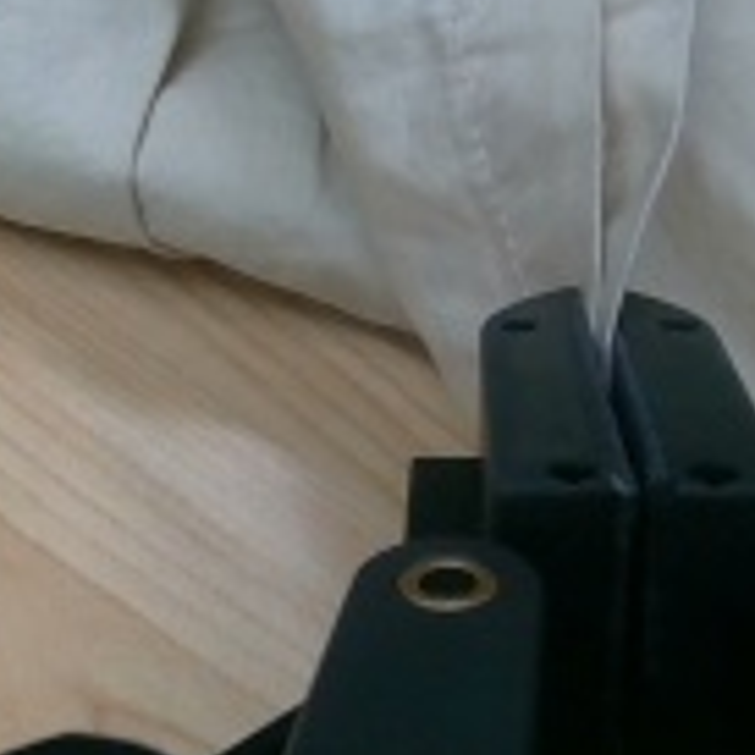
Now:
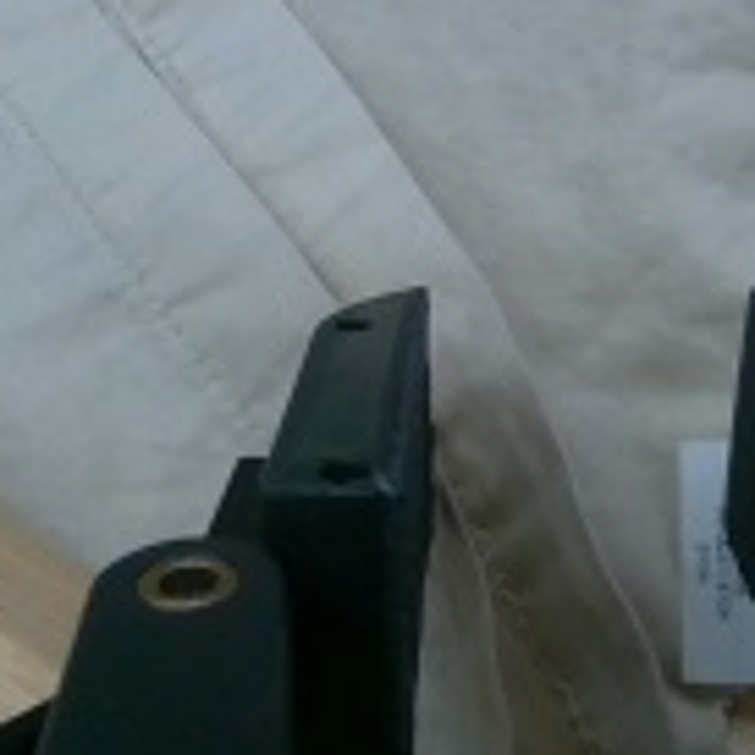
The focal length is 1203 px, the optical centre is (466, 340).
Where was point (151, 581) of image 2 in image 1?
on the gripper
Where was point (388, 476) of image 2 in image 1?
on the gripper
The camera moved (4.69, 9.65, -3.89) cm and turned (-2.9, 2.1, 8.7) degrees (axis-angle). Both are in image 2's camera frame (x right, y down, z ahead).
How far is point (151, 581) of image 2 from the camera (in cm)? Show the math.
Same point in image 1: it moves with the camera, so can't triangulate
Depth ≈ 6.9 cm
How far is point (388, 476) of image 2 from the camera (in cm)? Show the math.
Same point in image 1: it moves with the camera, so can't triangulate
Depth ≈ 7.4 cm
